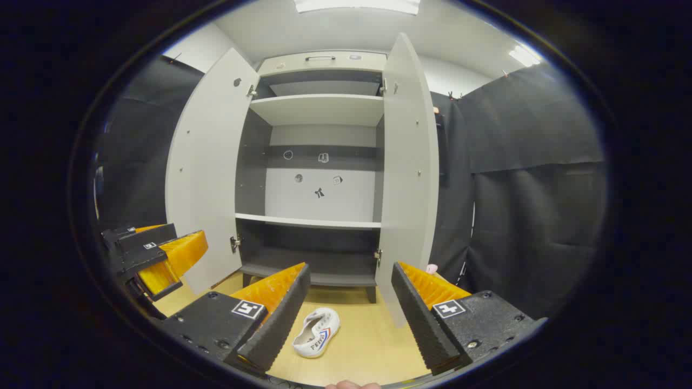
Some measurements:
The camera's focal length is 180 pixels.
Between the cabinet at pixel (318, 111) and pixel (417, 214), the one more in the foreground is pixel (417, 214).
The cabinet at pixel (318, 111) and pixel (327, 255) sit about 647 mm from each other.
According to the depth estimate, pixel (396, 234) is 336 mm from the camera.
